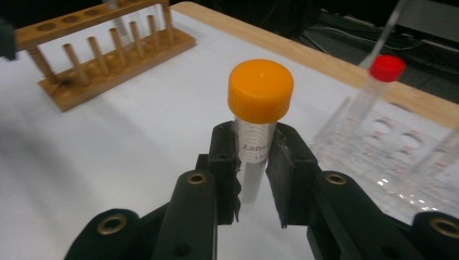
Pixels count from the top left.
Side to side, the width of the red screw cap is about 19 millimetres.
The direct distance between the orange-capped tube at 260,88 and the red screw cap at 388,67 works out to 160 millimetres.
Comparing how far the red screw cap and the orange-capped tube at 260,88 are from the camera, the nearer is the orange-capped tube.
